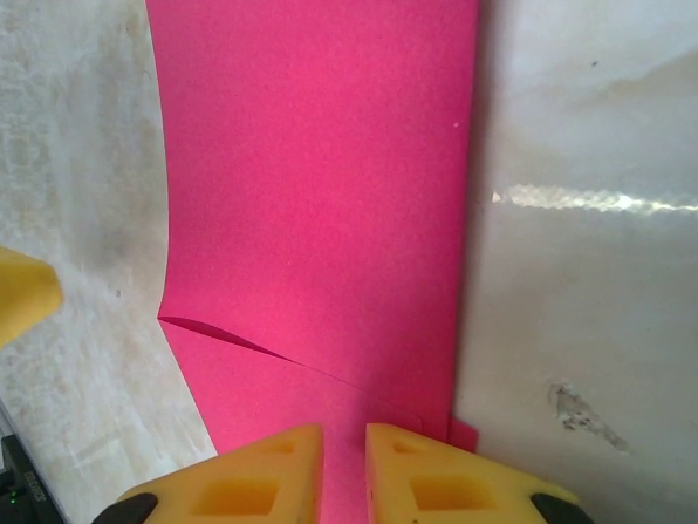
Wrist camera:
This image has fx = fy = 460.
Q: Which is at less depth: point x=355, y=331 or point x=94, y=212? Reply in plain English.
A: Closer: point x=355, y=331
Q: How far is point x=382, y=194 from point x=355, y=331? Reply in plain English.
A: roughly 2.7cm
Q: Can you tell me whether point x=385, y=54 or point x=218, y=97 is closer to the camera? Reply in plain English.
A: It's point x=385, y=54.
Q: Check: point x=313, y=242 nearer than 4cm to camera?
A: No
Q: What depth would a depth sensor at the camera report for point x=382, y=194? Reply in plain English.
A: It's roughly 8.3cm from the lens.
